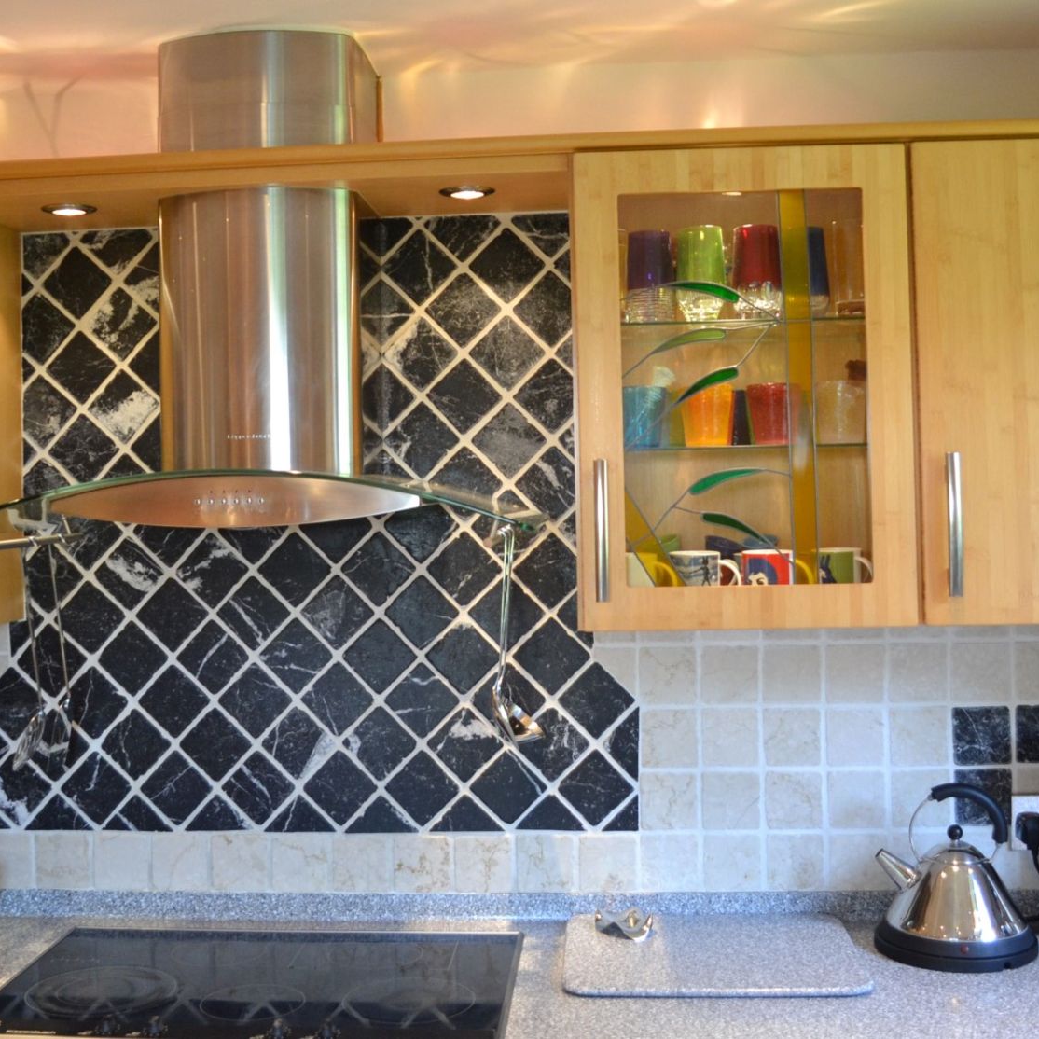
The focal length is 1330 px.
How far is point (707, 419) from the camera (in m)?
2.115
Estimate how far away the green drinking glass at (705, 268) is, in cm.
211.3
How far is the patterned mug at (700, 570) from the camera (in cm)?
210.4
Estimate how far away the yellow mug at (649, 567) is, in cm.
209.4
